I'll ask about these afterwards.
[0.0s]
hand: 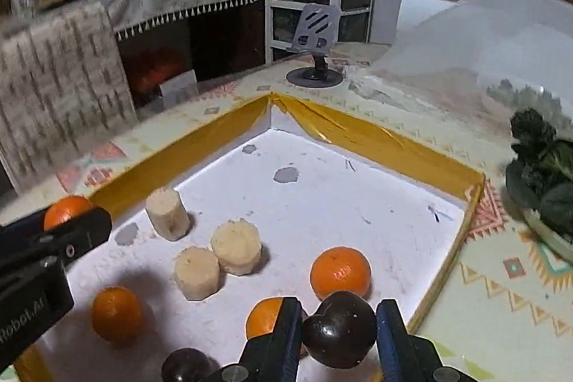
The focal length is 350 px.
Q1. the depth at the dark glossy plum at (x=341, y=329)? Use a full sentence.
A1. The estimated depth of the dark glossy plum at (x=341, y=329) from the camera is 4.5 in.

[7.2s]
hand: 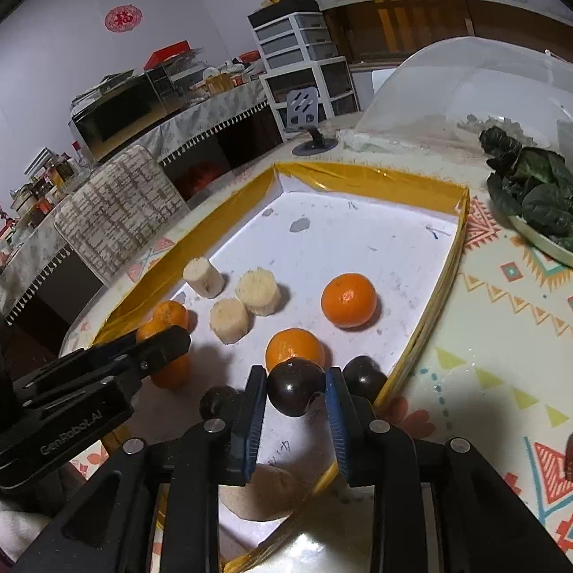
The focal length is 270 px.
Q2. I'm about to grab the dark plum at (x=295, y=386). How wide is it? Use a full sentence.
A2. The dark plum at (x=295, y=386) has a width of 0.9 in.

